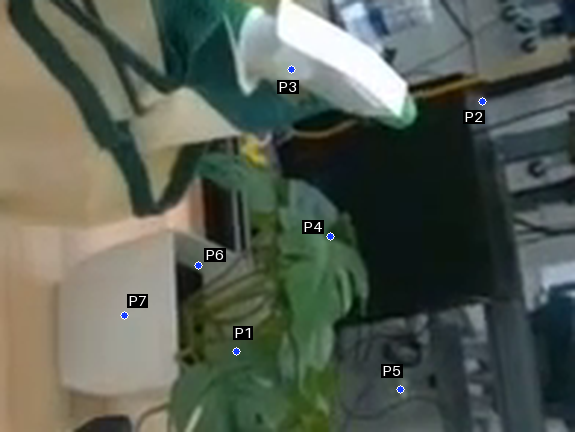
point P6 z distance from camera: 17 in
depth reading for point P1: 14 in
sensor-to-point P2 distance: 107 in
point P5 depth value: 122 in
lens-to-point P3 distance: 12 in
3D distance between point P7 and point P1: 2 in
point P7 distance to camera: 15 in
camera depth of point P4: 15 in
